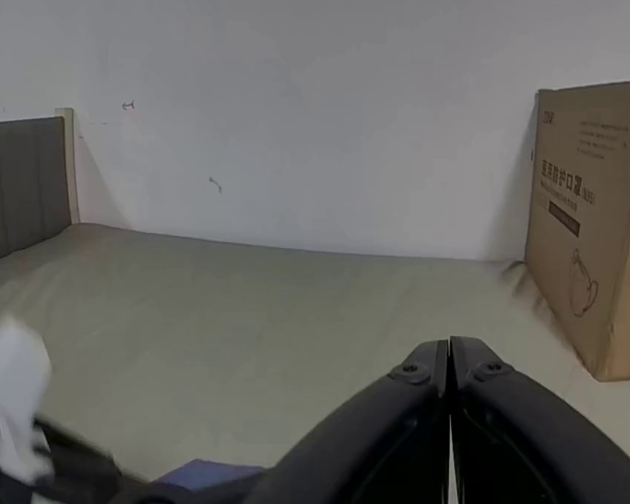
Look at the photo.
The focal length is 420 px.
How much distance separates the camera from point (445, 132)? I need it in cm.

Approximately 106.0 cm.

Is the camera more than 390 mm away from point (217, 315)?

yep

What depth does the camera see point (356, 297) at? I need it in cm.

Depth: 94.7 cm.

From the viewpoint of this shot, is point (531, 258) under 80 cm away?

nope

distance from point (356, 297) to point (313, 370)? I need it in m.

It's about 0.287 m.

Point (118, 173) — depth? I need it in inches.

About 53.5 in from the camera.

